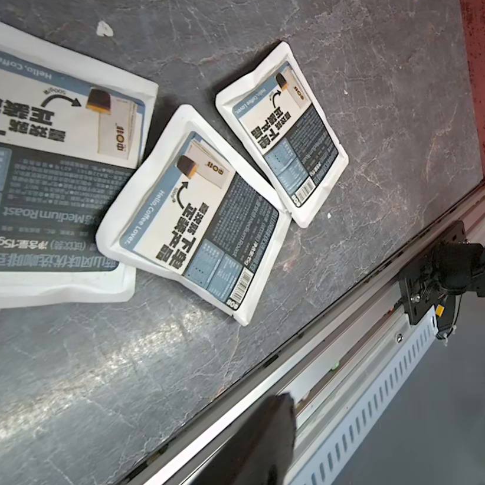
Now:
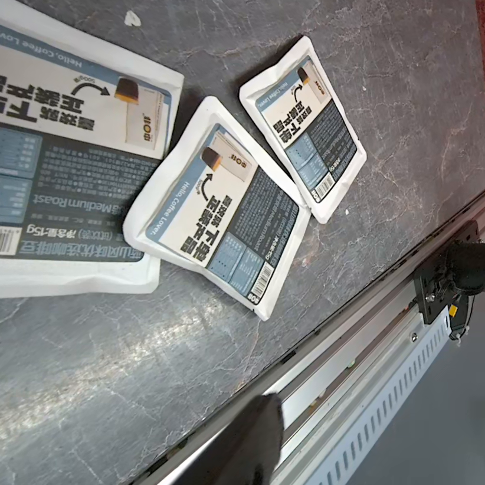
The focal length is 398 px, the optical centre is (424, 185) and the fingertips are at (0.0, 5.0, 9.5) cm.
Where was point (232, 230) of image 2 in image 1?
[209, 237]
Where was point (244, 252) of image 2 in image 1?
[222, 258]
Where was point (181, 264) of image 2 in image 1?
[157, 272]
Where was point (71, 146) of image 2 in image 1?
[41, 158]
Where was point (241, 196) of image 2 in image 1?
[218, 202]
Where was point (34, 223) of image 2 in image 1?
[4, 236]
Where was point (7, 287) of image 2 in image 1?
out of view
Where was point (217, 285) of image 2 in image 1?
[194, 291]
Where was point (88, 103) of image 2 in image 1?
[58, 115]
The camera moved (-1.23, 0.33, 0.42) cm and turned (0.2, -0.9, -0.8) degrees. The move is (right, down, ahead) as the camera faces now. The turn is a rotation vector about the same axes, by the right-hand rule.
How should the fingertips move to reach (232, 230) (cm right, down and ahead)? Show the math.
In image 1: (209, 237)
Lens distortion: small
Without the rotation = (209, 237) rotated by (-0.2, 0.9, 0.8) degrees = (216, 235)
Parallax in x = 216 − 232 = -16 px
Pixels from centre = 216 − 424 = -208 px
Depth = (focal length × move right − pixels from centre × move ahead) ÷ parallax = (398 × (-1.23) − (-208) × 0.42) ÷ (-16) = (-489.54 − (-87.36)) ÷ (-16) = -402.18 ÷ (-16) = 25.1 cm
Right of the camera ≈ -12.2 cm
Down from the camera ≈ 2.7 cm
Offset = (right, down, depth) − fingertips = (-12.2, 2.7, 25.1) − (0.0, 5.0, 9.5) = (-12.2, -2.3, 15.6) cm
Would closing now pinch that exact spot? no
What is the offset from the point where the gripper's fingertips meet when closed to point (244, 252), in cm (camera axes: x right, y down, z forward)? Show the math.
In image 1: (222, 258)
Lens distortion: small
Without the rotation = (222, 258) rotated by (-0.2, 0.9, 0.8) degrees = (229, 256)
Parallax in x = 229 − 244 = -15 px
Pixels from centre = 229 − 424 = -195 px
Depth = (focal length × move right − pixels from centre × move ahead) ÷ parallax = (398 × (-1.23) − (-195) × 0.42) ÷ (-15) = (-489.54 − (-81.9)) ÷ (-15) = -407.64 ÷ (-15) = 27.2 cm
Right of the camera ≈ -12.3 cm
Down from the camera ≈ 4.3 cm
Offset = (right, down, depth) − fingertips = (-12.3, 4.3, 27.2) − (0.0, 5.0, 9.5) = (-12.3, -0.7, 17.7) cm
Would closing now pinch that exact spot? no
